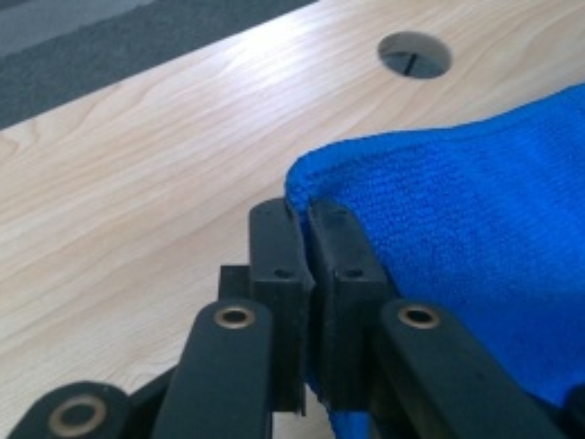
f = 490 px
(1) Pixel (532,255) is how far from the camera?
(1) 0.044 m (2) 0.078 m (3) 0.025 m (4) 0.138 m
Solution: 4
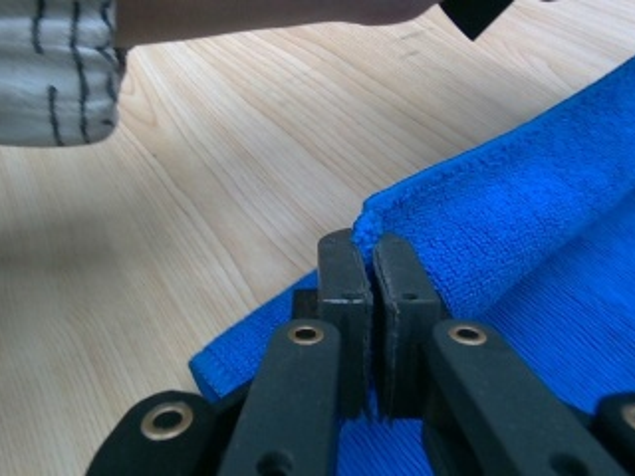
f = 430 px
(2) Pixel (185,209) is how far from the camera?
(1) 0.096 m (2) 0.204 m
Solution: 2
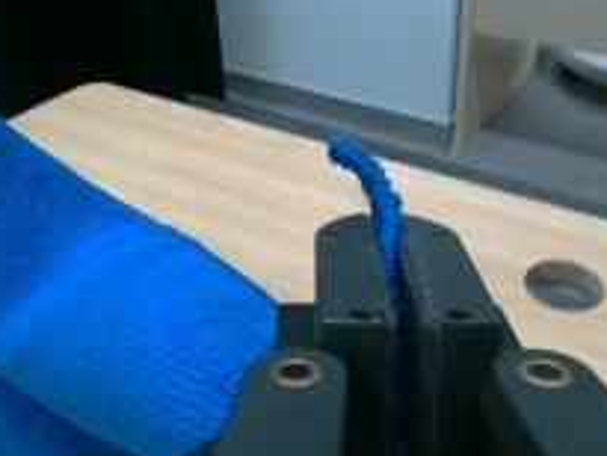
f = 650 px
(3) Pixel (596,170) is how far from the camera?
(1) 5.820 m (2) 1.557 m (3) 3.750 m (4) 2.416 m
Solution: 2
